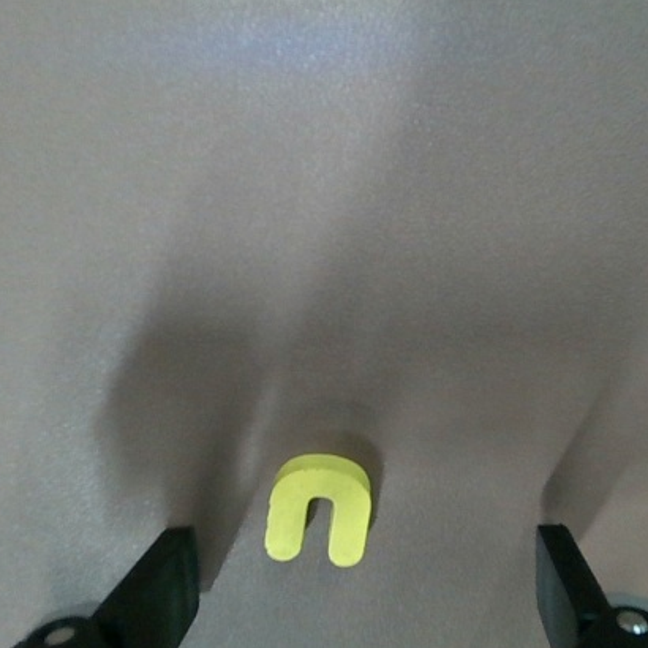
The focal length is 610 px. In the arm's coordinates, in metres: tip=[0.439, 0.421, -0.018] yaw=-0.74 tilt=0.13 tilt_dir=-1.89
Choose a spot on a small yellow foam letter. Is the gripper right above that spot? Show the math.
Small yellow foam letter: pixel (318, 478)
Where the gripper would land: (368, 538)
Error right in the picture ≈ -0.011 m
Error up in the picture ≈ 0.031 m
Picture right, in the arm's axes = (cos(yaw), sin(yaw)) = (cos(-0.74), sin(-0.74)) = (0.738, -0.674)
Picture up, in the arm's axes = (-sin(yaw), cos(yaw)) = (0.674, 0.738)
Move = error right · picture right + error up · picture up = -0.011 · (0.738, -0.674) + 0.031 · (0.674, 0.738) = (0.013, 0.030) m
New position = tip + move = (0.439, 0.421) + (0.013, 0.030) = (0.452, 0.451) m
Length of the move = √(0.013² + 0.030²) = 0.033 m
Lined up (within 0.02 m)? 0.033 ≥ 0.02, so no
